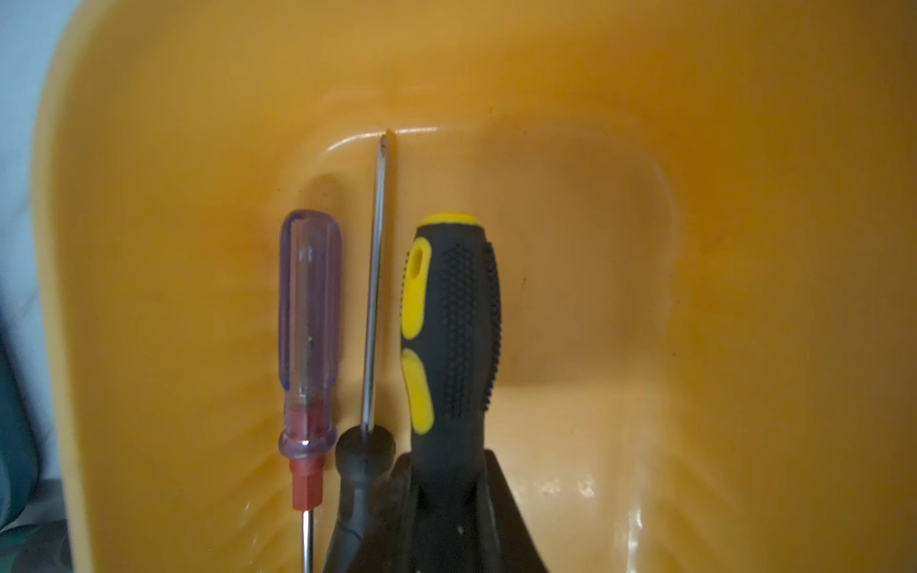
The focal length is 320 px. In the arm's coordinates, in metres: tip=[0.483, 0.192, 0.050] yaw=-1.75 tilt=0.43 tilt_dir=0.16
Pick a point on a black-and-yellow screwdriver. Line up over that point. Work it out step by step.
Black-and-yellow screwdriver: at (450, 299)
Going straight down, the gripper lands at: (447, 469)
Gap right in the picture ≈ 0.004 m
Gap up in the picture ≈ 0.050 m
Picture right, in the arm's axes = (cos(yaw), sin(yaw)) = (cos(-1.75), sin(-1.75)) = (-0.178, -0.984)
Picture up, in the arm's axes = (-sin(yaw), cos(yaw)) = (0.984, -0.178)
Move = gap right * picture right + gap up * picture up = 0.004 * (-0.178, -0.984) + 0.050 * (0.984, -0.178) = (0.048, -0.013) m
New position = tip + move = (0.483, 0.192) + (0.048, -0.013) = (0.531, 0.179) m
Length of the move = sqrt(0.048^2 + (-0.013)^2) = 0.050 m
Lined up before the move (within 0.02 m)? 0.050 >= 0.02, so no
